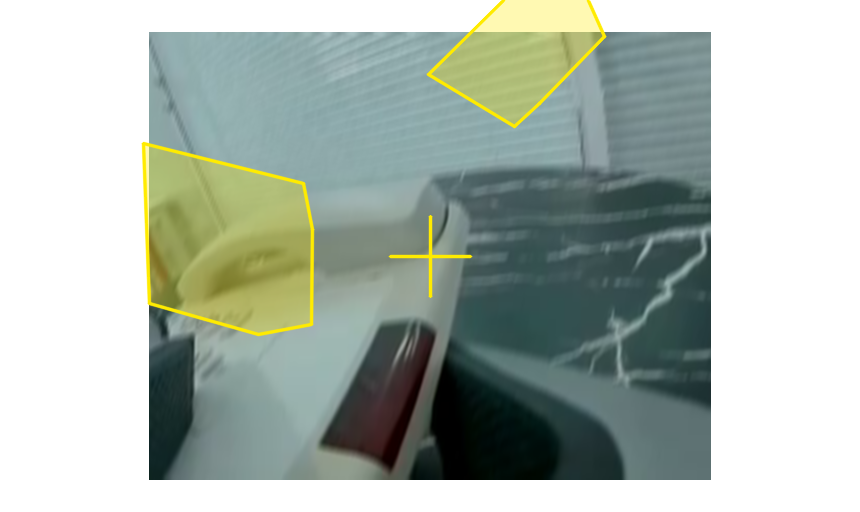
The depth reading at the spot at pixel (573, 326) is 25.8 cm.
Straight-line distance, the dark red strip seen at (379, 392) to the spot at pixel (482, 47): 54.0 cm.
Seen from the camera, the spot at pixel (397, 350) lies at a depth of 7.7 cm.
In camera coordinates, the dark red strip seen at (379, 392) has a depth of 6.8 cm.
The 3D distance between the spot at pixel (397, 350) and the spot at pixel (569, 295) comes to 24.6 cm.
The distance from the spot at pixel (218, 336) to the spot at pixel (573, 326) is 24.9 cm.
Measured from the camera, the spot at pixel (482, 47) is 45.7 cm away.
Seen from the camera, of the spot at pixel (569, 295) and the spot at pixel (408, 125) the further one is the spot at pixel (408, 125).
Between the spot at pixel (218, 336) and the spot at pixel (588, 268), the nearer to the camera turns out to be the spot at pixel (218, 336).
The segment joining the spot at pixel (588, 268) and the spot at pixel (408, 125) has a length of 41.5 cm.
